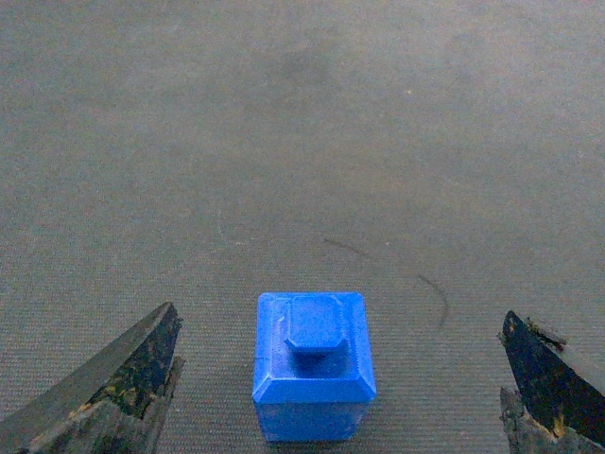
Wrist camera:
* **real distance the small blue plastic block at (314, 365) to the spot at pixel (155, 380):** 6 centimetres.
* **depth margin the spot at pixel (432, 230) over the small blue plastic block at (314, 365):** 16 centimetres.
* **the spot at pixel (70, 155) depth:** 33 centimetres.
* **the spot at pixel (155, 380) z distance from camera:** 9 centimetres.
